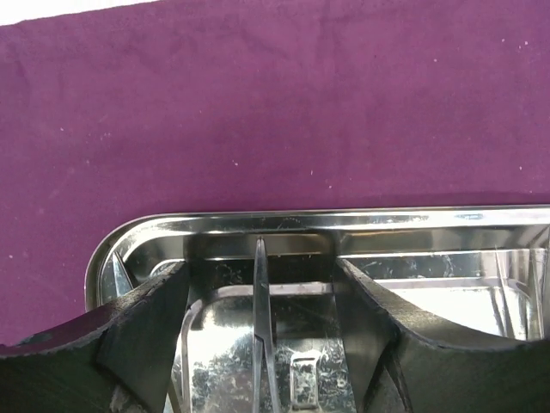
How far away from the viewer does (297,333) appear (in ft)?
0.505

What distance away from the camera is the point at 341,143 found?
0.145 m

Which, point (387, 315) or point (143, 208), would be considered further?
point (143, 208)

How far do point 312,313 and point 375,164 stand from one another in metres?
0.073

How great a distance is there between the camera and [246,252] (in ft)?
0.489

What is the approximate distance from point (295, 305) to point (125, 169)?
0.096 meters

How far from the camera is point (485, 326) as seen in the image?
15.5cm

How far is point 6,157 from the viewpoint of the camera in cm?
14.3

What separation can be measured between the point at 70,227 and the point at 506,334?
8.08 inches

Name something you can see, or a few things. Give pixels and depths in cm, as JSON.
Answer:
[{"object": "thin instrument", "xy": [260, 330], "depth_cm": 15.3}]

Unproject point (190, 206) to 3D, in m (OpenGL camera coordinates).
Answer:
(-0.040, 0.001, -0.147)

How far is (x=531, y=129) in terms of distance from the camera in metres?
0.146

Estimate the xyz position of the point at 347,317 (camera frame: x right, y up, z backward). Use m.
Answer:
(0.024, -0.039, -0.120)

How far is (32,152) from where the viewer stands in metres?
0.143

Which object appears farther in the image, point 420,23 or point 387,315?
point 420,23

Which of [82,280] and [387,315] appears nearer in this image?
[387,315]

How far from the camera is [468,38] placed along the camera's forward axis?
0.141 m

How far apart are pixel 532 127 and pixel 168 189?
162mm
